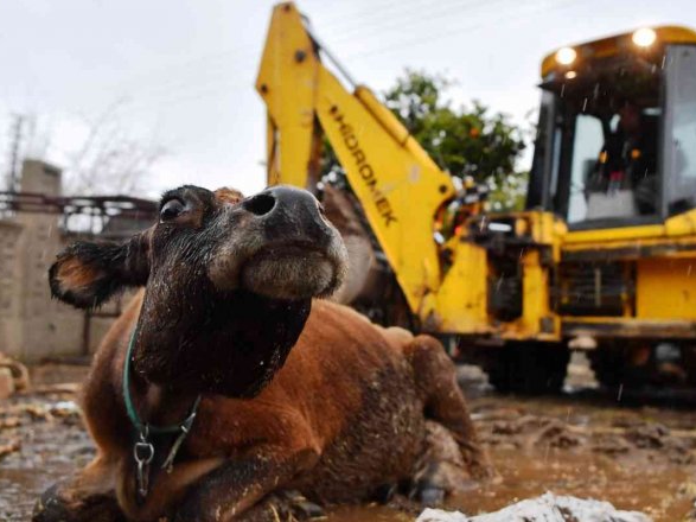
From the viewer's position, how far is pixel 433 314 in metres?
7.65

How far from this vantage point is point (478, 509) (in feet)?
11.1

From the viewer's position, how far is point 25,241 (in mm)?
11789

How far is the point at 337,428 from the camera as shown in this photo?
11.0 feet

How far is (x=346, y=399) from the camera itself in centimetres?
347

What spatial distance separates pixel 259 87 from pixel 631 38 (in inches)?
152

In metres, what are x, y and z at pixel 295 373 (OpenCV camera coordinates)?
(-0.21, 0.46, 3.23)

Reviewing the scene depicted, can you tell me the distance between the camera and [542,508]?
2.26 metres

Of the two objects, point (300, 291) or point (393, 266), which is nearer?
point (300, 291)

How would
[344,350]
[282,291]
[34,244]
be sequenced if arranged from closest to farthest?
[282,291]
[344,350]
[34,244]

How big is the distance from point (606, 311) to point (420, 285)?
1.85m

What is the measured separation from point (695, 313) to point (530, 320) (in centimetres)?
145

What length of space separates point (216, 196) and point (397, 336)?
7.04ft

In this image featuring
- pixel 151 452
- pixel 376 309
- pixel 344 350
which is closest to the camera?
pixel 151 452

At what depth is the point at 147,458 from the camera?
8.53 feet

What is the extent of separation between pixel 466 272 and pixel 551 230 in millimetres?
893

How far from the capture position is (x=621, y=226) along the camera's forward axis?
7.45m

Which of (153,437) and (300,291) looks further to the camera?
(153,437)

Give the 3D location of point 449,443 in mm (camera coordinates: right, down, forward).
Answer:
(519, 926, 4017)

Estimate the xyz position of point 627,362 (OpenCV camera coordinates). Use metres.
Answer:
(3.26, 1.18, 9.15)

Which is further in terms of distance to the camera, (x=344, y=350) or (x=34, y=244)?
(x=34, y=244)

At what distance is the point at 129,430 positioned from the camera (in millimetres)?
2831

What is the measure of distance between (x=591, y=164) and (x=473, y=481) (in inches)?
198
